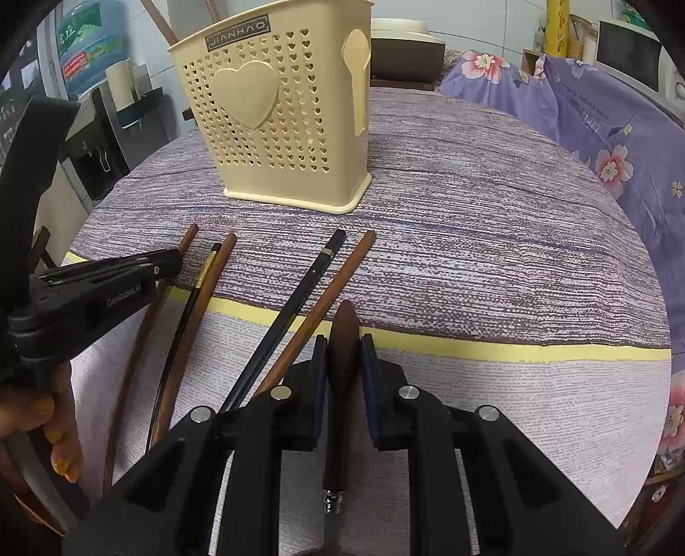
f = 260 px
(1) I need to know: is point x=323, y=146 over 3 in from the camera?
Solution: Yes
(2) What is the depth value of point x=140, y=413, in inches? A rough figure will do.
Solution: 4 in
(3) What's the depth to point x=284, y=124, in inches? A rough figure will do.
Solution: 6 in
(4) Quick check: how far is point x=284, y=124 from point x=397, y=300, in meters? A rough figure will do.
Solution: 0.13 m
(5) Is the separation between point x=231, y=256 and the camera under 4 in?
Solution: No
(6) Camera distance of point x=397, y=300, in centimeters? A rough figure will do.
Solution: 15 cm
